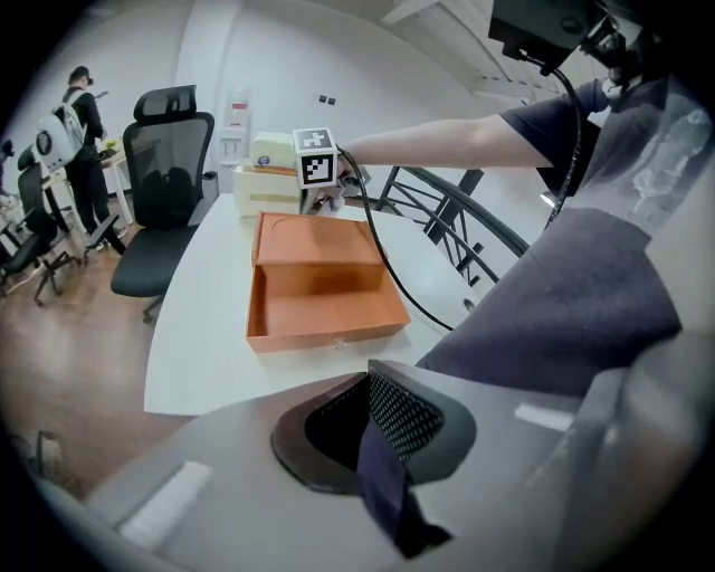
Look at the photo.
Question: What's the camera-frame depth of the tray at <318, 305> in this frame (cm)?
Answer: Approx. 33.6 cm

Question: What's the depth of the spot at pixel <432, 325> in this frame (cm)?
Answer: Approx. 41.0 cm

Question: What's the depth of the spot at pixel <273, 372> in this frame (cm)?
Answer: Approx. 23.9 cm

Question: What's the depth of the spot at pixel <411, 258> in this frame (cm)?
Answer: Approx. 58.1 cm

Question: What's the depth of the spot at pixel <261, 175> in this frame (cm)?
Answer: Approx. 33.6 cm

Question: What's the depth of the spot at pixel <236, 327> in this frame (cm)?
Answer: Approx. 25.8 cm

